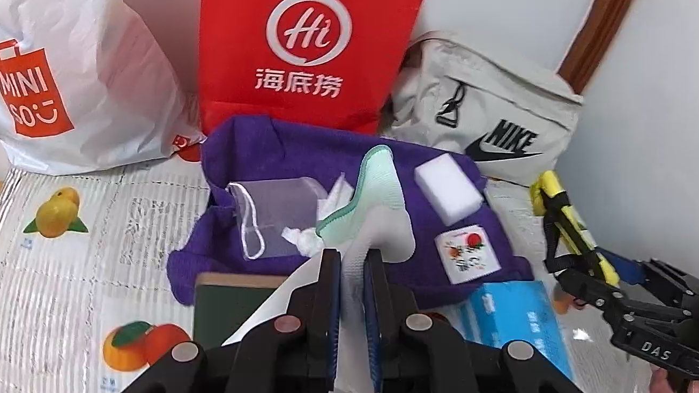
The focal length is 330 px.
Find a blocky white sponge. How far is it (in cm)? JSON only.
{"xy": [442, 181], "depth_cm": 39.2}
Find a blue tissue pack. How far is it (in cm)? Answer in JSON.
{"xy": [502, 312], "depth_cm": 26.0}
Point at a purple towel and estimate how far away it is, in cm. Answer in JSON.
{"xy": [252, 147], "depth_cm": 36.7}
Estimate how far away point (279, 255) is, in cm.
29.3
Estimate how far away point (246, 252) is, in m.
0.283
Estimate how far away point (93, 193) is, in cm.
27.9
